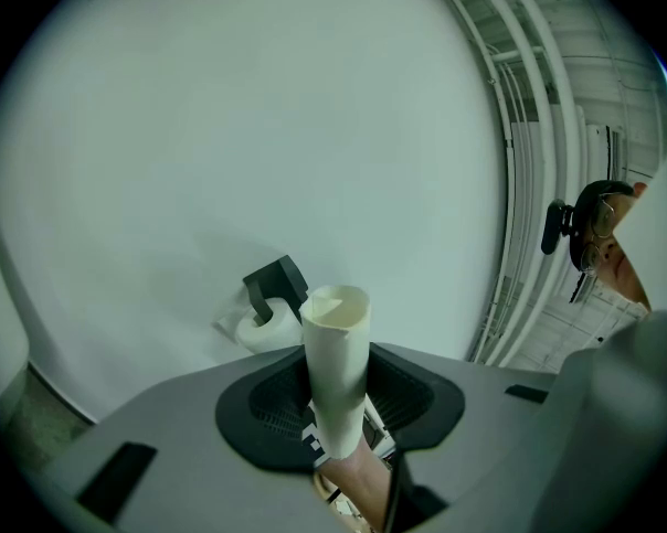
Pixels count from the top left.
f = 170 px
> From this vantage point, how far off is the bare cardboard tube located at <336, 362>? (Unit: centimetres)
The camera is 7.3 centimetres from the bare cardboard tube located at <336, 362>.
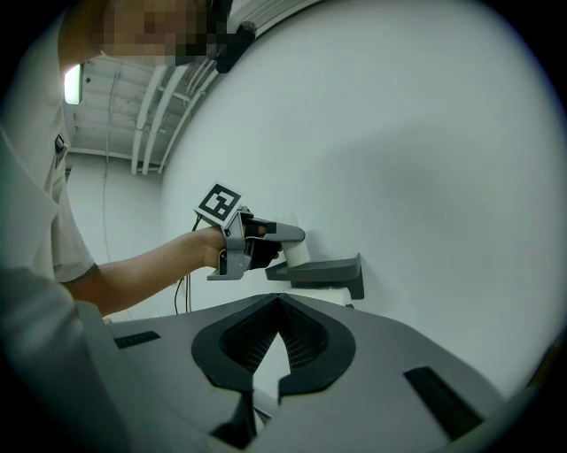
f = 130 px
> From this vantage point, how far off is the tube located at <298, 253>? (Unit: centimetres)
The camera is 24.9 centimetres from the tube located at <298, 253>.
